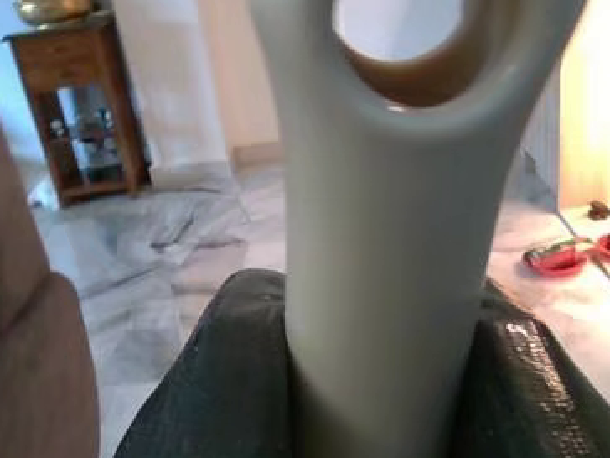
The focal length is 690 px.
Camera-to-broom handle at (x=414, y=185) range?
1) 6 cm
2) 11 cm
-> 1
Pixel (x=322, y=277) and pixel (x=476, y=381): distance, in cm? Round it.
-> 2 cm.
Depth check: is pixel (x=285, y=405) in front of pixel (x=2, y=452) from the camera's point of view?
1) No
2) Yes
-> 2
